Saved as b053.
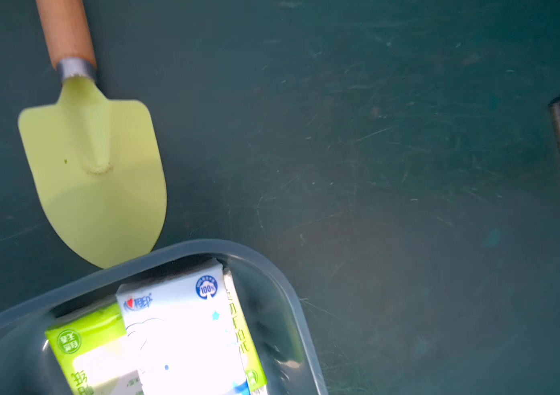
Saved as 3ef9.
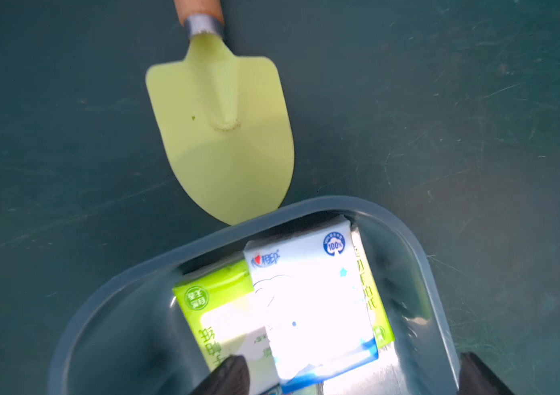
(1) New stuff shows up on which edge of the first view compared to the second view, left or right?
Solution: right
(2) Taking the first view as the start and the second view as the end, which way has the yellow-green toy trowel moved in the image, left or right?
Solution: right
